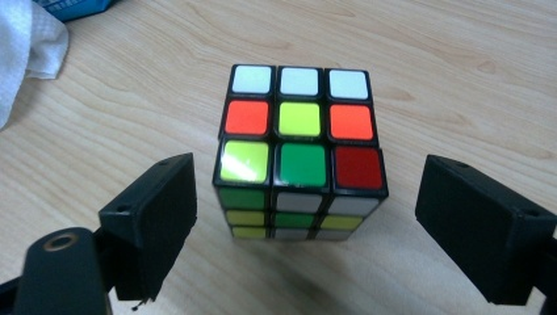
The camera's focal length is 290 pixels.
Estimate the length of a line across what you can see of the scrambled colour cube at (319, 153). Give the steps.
True size ≈ 5.0 cm
Endpoints: (219, 150), (383, 156)
Size in the image = sqrt((383 - 219)^2 + (156 - 150)^2) = 164 px
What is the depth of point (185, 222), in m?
0.08
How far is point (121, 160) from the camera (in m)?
0.16
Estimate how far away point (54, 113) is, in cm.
17.2
